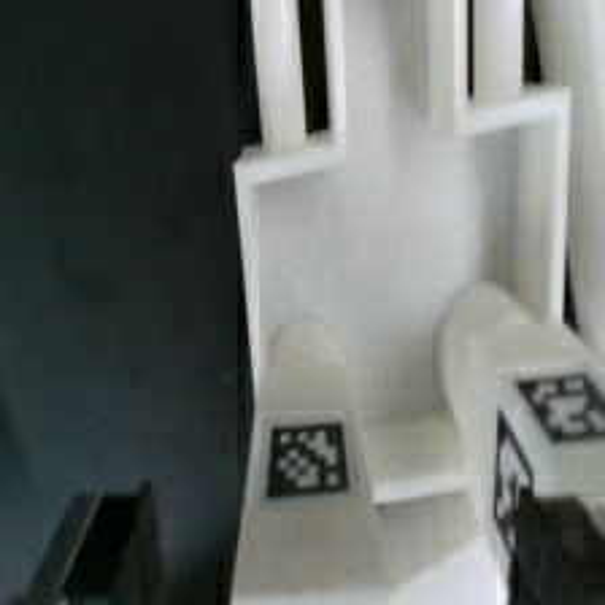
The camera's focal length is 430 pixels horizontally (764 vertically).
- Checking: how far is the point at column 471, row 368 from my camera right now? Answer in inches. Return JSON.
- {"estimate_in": 5.5}
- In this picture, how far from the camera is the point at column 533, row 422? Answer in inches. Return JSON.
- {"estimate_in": 4.3}
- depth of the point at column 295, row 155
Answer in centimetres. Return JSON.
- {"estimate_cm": 13.0}
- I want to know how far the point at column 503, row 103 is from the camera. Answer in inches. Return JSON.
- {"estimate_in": 5.1}
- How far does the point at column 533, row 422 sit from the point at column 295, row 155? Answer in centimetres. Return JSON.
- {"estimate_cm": 7.7}
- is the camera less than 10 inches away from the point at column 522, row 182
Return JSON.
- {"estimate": true}
